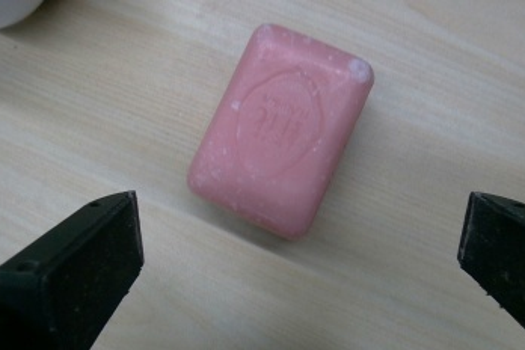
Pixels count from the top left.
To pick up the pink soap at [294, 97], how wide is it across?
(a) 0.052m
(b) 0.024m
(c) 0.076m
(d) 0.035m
(a)
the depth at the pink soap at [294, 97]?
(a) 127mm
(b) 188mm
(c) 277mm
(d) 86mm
(a)
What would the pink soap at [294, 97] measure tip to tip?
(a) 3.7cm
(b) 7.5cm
(b)
